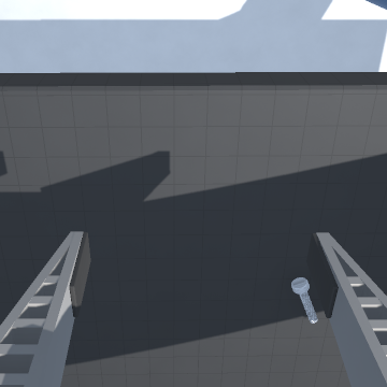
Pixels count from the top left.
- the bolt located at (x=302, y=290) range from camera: 33 cm
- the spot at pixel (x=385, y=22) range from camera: 110 cm
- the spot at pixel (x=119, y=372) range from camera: 38 cm
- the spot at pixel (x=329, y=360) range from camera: 38 cm
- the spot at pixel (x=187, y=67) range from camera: 112 cm
